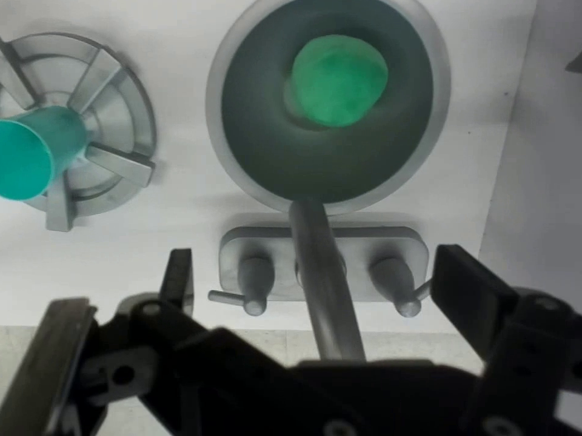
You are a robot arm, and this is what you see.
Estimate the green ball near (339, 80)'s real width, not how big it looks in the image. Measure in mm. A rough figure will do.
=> 72mm
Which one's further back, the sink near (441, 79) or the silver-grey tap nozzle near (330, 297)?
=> the sink
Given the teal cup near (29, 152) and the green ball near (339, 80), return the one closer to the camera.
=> the teal cup
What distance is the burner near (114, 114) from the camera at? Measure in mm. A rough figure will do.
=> 324mm
